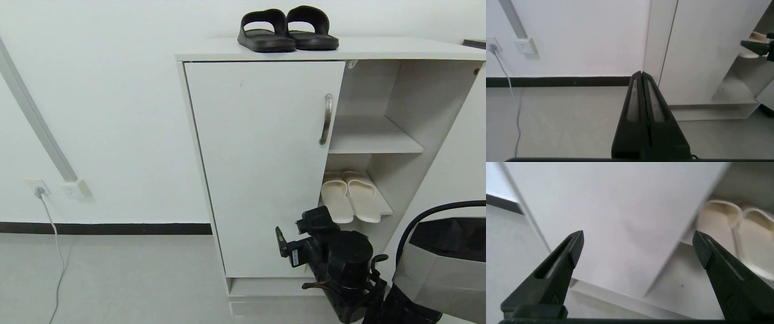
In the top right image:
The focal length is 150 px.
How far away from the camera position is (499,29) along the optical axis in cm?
47.1

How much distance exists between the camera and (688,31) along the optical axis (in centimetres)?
30.4

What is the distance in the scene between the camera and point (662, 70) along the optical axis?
367 millimetres

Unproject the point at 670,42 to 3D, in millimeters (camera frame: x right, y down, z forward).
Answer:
(88, -85, 316)

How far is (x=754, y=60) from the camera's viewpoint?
0.51 m

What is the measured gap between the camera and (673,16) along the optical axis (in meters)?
0.28

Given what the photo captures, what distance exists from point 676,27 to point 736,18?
0.411 ft

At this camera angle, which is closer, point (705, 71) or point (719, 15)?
point (719, 15)

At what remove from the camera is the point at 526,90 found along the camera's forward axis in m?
0.61

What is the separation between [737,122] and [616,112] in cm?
47.3

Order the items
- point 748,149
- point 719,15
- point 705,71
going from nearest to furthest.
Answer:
1. point 719,15
2. point 705,71
3. point 748,149

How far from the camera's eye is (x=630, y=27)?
1.625ft

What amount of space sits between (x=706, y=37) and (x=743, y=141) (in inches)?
17.02

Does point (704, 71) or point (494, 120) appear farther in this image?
point (494, 120)

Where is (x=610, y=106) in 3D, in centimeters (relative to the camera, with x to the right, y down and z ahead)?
(-7.5, 9.7, 57.6)

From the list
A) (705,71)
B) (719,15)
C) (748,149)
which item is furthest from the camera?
(748,149)

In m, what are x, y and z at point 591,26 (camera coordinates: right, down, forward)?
(-0.124, -0.184, 0.485)

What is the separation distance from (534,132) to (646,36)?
508 millimetres

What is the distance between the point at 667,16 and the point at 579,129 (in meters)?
0.44

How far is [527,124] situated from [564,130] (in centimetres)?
13.8

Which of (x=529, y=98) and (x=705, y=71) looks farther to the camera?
(x=529, y=98)

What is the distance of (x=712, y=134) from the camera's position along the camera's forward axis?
52.5 cm

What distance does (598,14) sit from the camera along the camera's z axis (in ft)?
1.52
